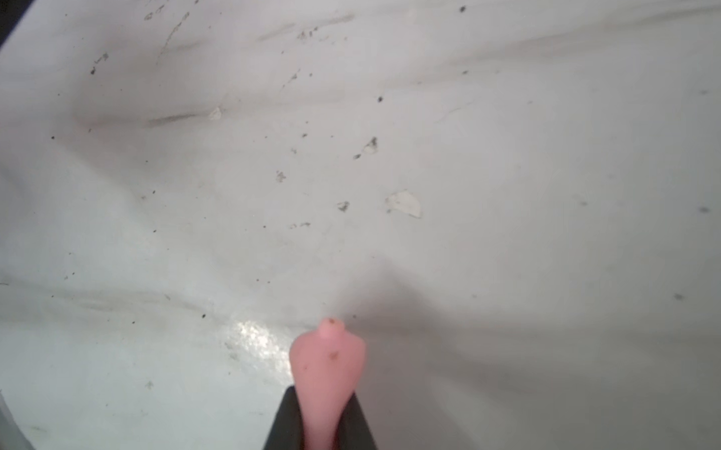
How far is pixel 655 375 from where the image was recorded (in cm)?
10.6

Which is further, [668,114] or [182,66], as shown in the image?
[182,66]

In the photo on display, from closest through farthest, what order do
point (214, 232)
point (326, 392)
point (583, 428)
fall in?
point (326, 392) → point (583, 428) → point (214, 232)

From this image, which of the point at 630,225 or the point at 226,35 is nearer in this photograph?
the point at 630,225

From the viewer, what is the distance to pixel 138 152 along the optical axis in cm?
15.1

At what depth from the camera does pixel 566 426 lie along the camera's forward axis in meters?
0.11

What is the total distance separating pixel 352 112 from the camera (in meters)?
0.13

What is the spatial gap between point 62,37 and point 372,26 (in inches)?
7.37

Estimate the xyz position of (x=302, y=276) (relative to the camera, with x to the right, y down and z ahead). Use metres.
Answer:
(-0.023, 0.018, 0.128)

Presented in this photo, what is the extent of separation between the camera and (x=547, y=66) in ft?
0.40

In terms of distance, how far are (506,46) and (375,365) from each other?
0.11 metres

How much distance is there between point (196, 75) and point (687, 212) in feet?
0.61

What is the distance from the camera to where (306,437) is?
0.08 meters

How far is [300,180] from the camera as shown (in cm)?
13.3

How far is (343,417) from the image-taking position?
0.08m

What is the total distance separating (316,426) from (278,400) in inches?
2.00

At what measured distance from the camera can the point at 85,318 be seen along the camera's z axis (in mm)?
145

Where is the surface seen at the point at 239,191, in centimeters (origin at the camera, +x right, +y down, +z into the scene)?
(-5.2, -1.3, 13.7)

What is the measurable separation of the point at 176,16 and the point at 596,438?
0.23 meters

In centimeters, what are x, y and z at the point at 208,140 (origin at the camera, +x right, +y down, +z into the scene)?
(-6.9, -3.6, 14.3)

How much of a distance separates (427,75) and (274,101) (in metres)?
0.06

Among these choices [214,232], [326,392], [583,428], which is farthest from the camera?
[214,232]

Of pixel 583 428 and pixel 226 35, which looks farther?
pixel 226 35
